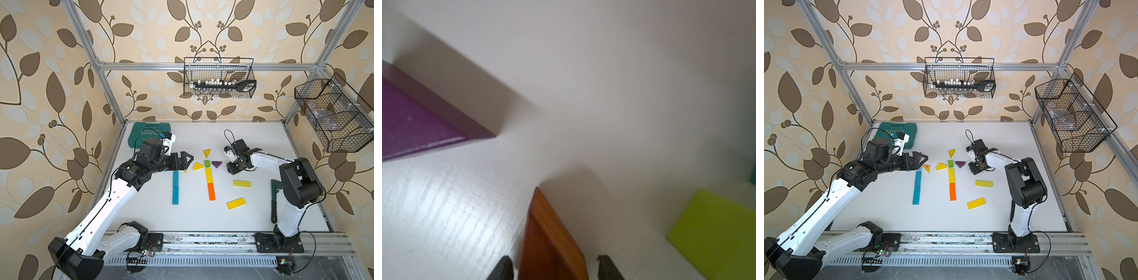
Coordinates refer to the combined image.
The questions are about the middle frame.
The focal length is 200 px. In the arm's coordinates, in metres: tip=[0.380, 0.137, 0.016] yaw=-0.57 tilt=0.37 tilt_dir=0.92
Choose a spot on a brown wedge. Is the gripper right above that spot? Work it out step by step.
Brown wedge: at (550, 273)
Spot straight below the gripper: (553, 268)
Gap right in the image: about -0.003 m
Gap up in the image: about 0.011 m, after correcting for the viewing angle (in raw pixels, the point is below the landing spot)
Image right, in the arm's axes = (cos(yaw), sin(yaw)) = (cos(-0.57), sin(-0.57)) = (0.842, -0.540)
Image up, in the arm's axes = (-sin(yaw), cos(yaw)) = (0.540, 0.842)
Move = gap right * image right + gap up * image up = -0.003 * (0.842, -0.540) + 0.011 * (0.540, 0.842) = (0.003, 0.011) m
Goal = tip + move = (0.380, 0.137) + (0.003, 0.011) = (0.383, 0.148) m
Length of the move = sqrt(0.003^2 + 0.011^2) = 0.011 m
Lined up (within 0.02 m)? 0.011 < 0.02, so yes
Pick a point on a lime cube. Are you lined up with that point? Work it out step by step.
Lime cube: at (744, 257)
Spot straight below the gripper: (553, 268)
Gap right in the image: about 0.072 m
Gap up in the image: about 0.017 m
Image right, in the arm's axes = (cos(yaw), sin(yaw)) = (cos(-0.57), sin(-0.57)) = (0.842, -0.540)
Image up, in the arm's axes = (-sin(yaw), cos(yaw)) = (0.540, 0.842)
Move = gap right * image right + gap up * image up = 0.072 * (0.842, -0.540) + 0.017 * (0.540, 0.842) = (0.070, -0.025) m
Goal = tip + move = (0.380, 0.137) + (0.070, -0.025) = (0.450, 0.112) m
Length of the move = sqrt(0.070^2 + (-0.025)^2) = 0.074 m
Lined up (within 0.02 m)? 0.074 >= 0.02, so no
